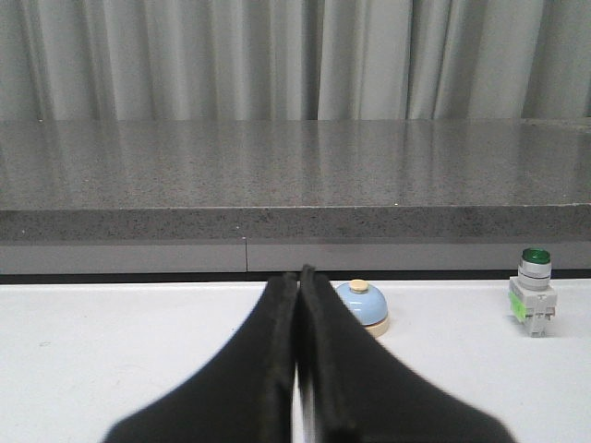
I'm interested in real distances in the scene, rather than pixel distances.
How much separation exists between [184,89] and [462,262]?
0.796 meters

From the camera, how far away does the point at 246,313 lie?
48.8cm

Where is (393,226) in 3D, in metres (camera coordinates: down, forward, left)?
(0.030, 0.525, -0.113)

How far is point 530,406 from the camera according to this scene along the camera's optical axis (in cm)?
35.9

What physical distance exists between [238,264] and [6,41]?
0.892m

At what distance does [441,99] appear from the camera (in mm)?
1108

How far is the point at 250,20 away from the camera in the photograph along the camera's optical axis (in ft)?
3.478

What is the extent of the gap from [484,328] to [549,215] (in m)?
0.159

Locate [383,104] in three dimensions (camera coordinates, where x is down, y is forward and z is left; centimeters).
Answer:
(-23.6, 111.1, -21.4)

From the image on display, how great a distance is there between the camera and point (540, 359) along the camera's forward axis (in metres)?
0.411

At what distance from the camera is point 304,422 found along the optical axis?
98mm

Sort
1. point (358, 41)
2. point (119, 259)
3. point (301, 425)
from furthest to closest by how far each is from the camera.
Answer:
point (358, 41)
point (119, 259)
point (301, 425)

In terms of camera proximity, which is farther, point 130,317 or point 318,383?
point 130,317

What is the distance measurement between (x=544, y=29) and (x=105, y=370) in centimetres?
118.3

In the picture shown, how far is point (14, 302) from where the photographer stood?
0.515m

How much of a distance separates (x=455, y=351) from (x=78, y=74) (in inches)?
41.05

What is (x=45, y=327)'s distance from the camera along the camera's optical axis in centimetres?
46.8

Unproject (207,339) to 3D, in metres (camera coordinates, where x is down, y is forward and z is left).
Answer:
(0.136, 0.446, 0.087)

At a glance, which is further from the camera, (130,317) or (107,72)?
(107,72)

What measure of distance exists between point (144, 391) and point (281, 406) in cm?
35.9

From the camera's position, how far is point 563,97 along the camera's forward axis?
1.171 m

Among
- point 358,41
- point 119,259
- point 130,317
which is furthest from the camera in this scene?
point 358,41

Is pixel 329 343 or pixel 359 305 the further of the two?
pixel 359 305
